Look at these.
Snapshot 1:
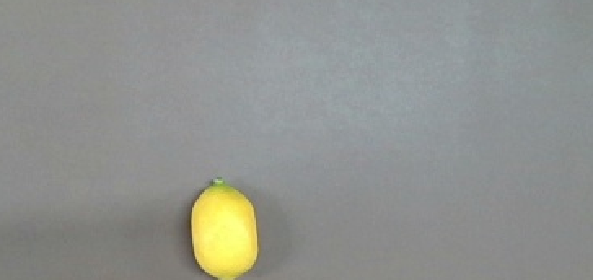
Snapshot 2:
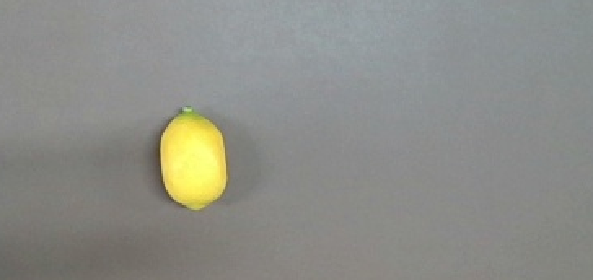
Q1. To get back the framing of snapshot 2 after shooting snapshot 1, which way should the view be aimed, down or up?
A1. down

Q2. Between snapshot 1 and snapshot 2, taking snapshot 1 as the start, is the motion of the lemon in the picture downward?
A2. no

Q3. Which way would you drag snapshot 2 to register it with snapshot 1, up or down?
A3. down

